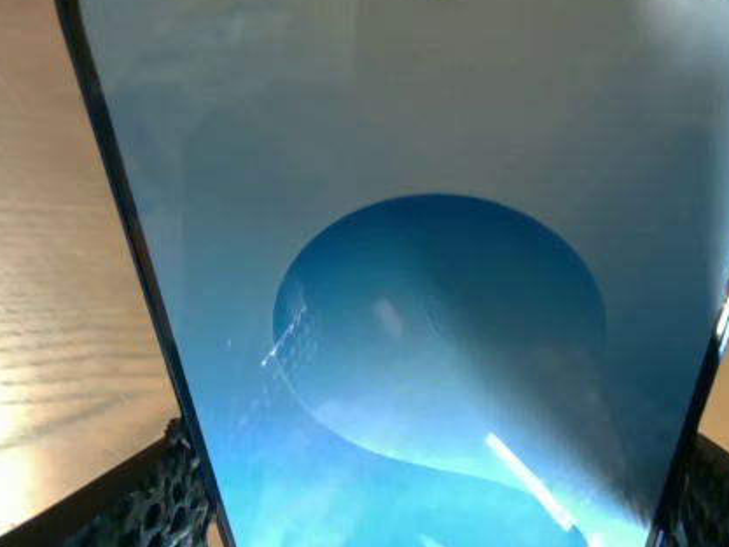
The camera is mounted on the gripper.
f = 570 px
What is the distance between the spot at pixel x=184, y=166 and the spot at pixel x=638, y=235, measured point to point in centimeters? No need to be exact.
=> 5
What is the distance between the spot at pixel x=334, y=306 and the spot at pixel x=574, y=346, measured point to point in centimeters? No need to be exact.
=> 3
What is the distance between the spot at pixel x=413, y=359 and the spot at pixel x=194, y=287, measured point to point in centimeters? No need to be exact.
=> 3
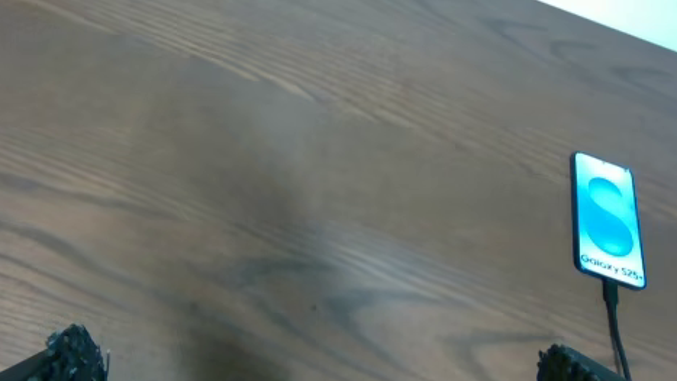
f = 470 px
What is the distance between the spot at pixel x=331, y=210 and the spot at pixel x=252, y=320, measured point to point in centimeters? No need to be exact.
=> 12
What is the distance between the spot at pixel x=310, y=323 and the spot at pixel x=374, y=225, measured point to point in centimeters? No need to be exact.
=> 11
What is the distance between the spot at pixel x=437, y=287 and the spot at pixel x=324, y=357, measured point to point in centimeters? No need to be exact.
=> 12
